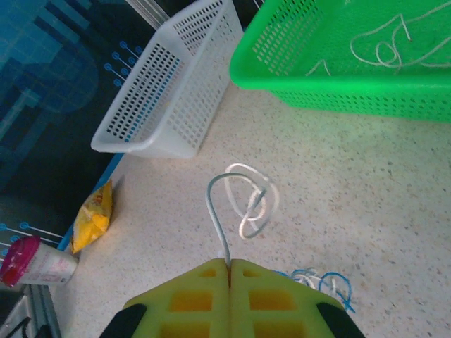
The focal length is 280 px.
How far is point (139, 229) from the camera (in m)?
0.496
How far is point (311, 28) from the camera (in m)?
0.415
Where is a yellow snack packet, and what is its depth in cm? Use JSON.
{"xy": [95, 215], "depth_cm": 53.9}
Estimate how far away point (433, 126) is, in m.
0.260
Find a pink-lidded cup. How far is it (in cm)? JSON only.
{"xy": [32, 261], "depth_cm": 51.0}
